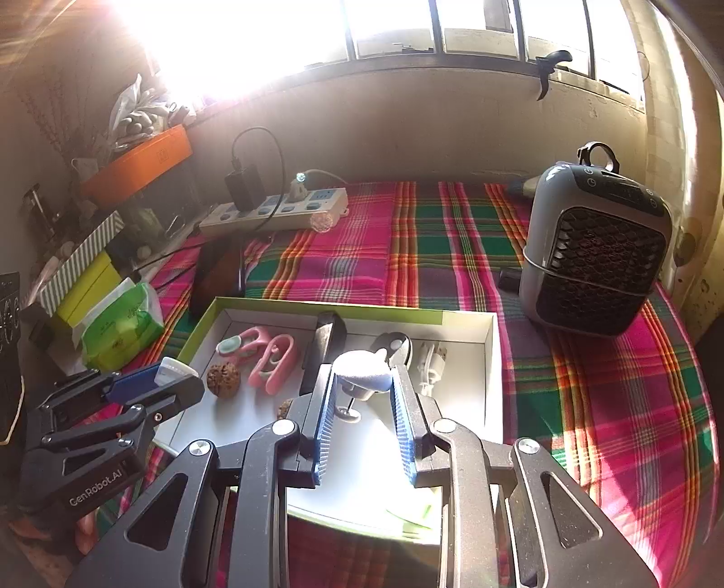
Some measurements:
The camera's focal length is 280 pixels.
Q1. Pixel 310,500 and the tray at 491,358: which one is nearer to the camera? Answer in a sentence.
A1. In this photo, of pixel 310,500 and the tray at 491,358, the one closer to the camera is pixel 310,500.

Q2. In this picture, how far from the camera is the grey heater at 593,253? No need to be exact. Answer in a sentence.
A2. The camera's distance to the grey heater at 593,253 comes out to 13 cm.

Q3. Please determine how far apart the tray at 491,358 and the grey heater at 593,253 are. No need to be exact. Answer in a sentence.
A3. Measured in 3D, the distance from the tray at 491,358 to the grey heater at 593,253 is 10 cm.

